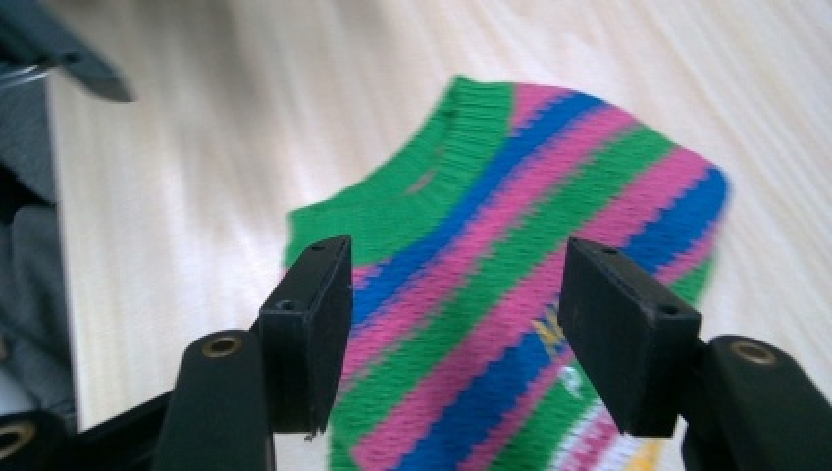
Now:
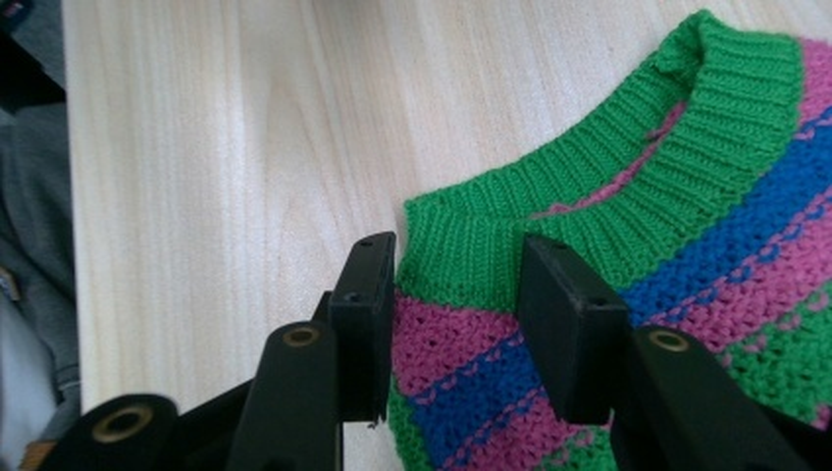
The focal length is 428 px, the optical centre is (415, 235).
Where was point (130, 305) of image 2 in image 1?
[110, 310]
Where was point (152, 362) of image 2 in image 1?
[128, 345]
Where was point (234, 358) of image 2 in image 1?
[187, 332]
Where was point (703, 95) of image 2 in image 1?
[459, 119]
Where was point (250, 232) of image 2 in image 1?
[192, 249]
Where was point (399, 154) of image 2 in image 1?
[289, 184]
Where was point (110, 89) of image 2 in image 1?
[88, 170]
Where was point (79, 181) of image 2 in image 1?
[68, 233]
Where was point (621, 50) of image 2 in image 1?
[425, 101]
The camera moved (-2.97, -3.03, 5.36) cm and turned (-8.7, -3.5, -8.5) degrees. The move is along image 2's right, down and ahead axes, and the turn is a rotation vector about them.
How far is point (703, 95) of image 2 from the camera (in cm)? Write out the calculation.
Match in image 1: (459, 119)
Lens distortion: small
Corrected for the turn = (459, 119) rotated by (8.7, 3.5, 8.5) degrees = (512, 55)
Parallax in x = 512 − 703 = -191 px
Pixels from centre = 512 − 415 = 97 px
Depth = (focal length × move right − pixels from centre × move ahead) / parallax = (428 × (-2.97) − 97 × 5.36) / (-191) = (-1271.16 − 519.92) / (-191) = -1791.08 / (-191) = 9.4 cm
